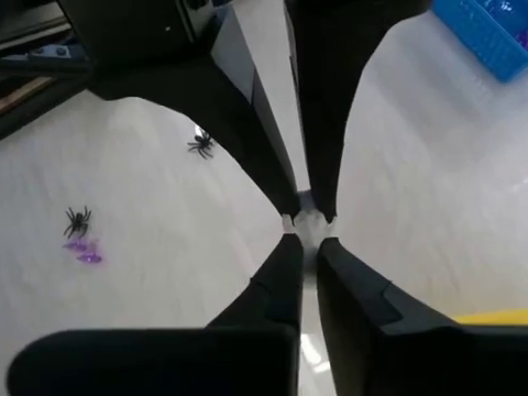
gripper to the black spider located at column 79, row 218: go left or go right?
left
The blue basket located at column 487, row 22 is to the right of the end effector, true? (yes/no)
yes
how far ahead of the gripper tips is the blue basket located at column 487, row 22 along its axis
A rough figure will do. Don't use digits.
twenty-one centimetres
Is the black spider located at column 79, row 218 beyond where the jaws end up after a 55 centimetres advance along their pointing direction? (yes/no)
no
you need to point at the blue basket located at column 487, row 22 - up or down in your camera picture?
up
